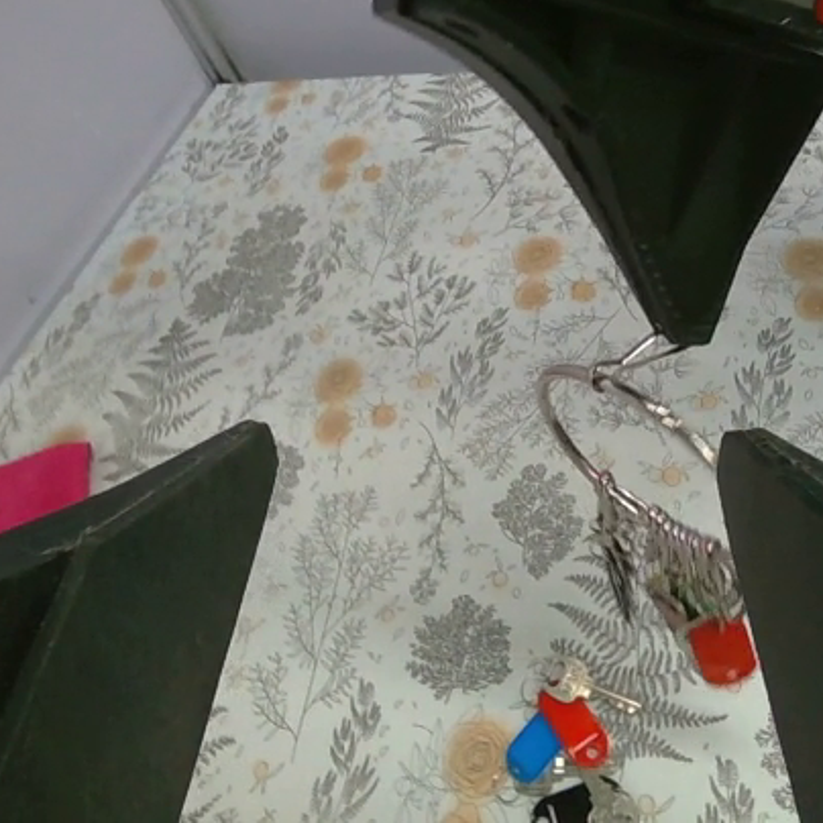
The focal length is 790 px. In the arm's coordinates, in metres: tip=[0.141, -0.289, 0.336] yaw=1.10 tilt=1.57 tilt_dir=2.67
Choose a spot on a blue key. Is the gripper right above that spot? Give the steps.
Blue key: pixel (536, 746)
Where the gripper would land: (657, 788)
Offset right in the image: about -0.061 m
Offset up in the image: about 0.022 m
Image right, in the arm's axes = (cos(yaw), sin(yaw)) = (cos(1.10), sin(1.10)) = (0.454, 0.891)
Image up, in the arm's axes = (-sin(yaw), cos(yaw)) = (-0.891, 0.454)
Move = offset right * image right + offset up * image up = -0.061 * (0.454, 0.891) + 0.022 * (-0.891, 0.454) = (-0.047, -0.044) m
New position = tip + move = (0.141, -0.289) + (-0.047, -0.044) = (0.094, -0.333) m
Distance to move = sqrt((-0.047)^2 + (-0.044)^2) = 0.064 m
Lined up (within 0.02 m)? 0.064 >= 0.02, so no
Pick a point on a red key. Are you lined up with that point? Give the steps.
Red key: pixel (577, 726)
Where the gripper would land: (657, 788)
Offset right in the image: about -0.038 m
Offset up in the image: about 0.030 m
Image right, in the arm's axes = (cos(yaw), sin(yaw)) = (cos(1.10), sin(1.10)) = (0.454, 0.891)
Image up, in the arm's axes = (-sin(yaw), cos(yaw)) = (-0.891, 0.454)
Move = offset right * image right + offset up * image up = -0.038 * (0.454, 0.891) + 0.030 * (-0.891, 0.454) = (-0.044, -0.020) m
New position = tip + move = (0.141, -0.289) + (-0.044, -0.020) = (0.097, -0.309) m
Distance to move = sqrt((-0.044)^2 + (-0.020)^2) = 0.048 m
Lined up (within 0.02 m)? 0.048 >= 0.02, so no
